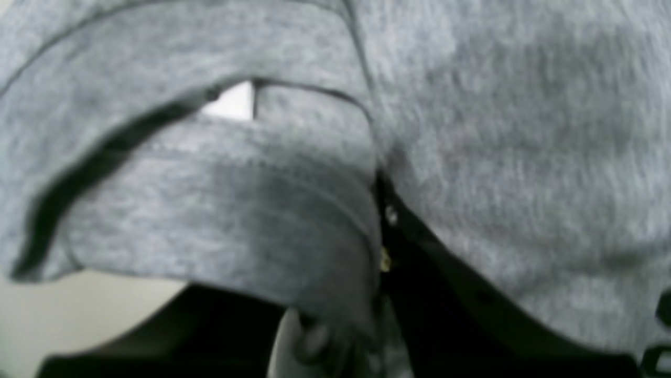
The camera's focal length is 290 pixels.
(1) So how far away from us is the spot at (18, 353) in this picture?
[A] 23.7 cm
[B] 45.1 cm
Solution: A
